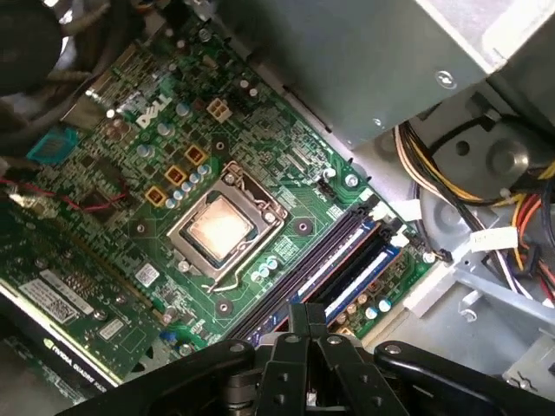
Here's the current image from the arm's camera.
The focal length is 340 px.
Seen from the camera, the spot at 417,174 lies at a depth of 22 cm.
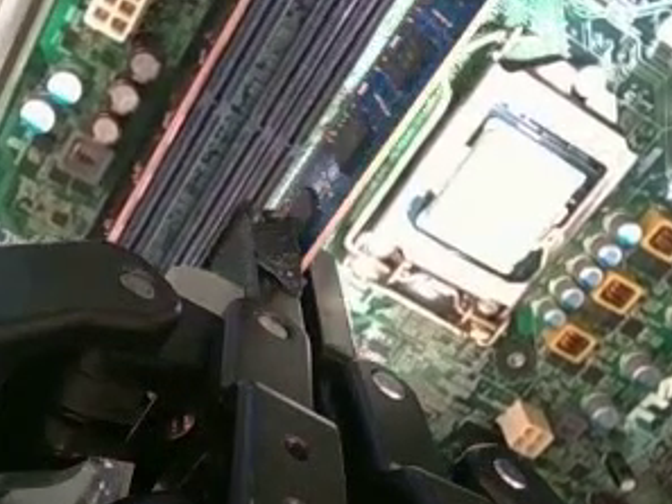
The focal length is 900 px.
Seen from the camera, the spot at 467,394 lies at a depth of 27 cm.
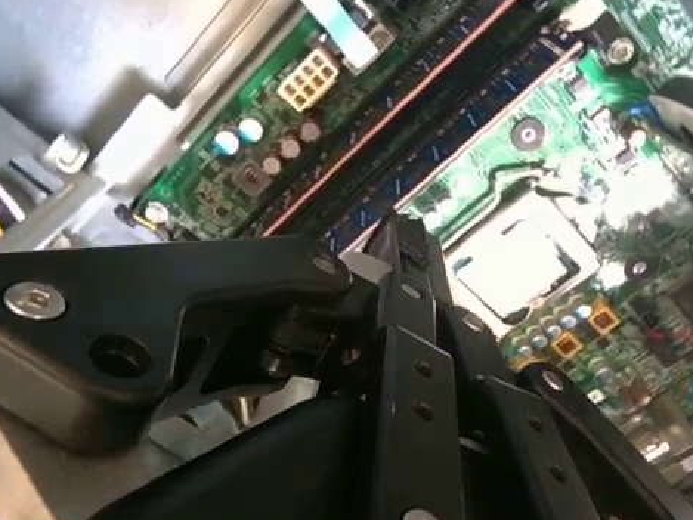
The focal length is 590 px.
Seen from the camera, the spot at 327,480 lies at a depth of 7 cm.
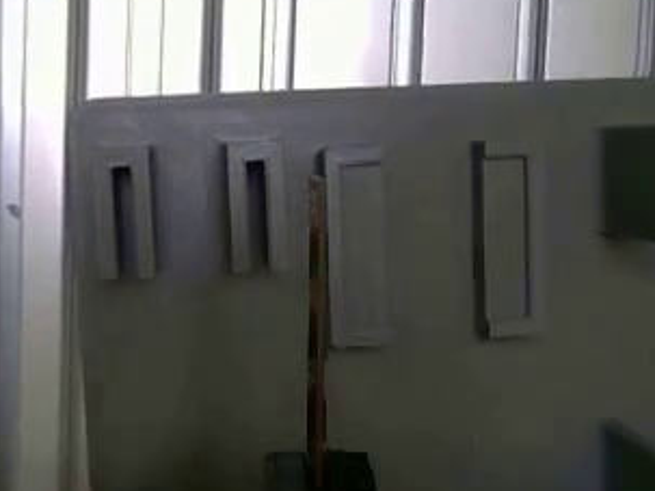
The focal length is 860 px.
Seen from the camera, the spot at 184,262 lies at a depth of 25 cm.
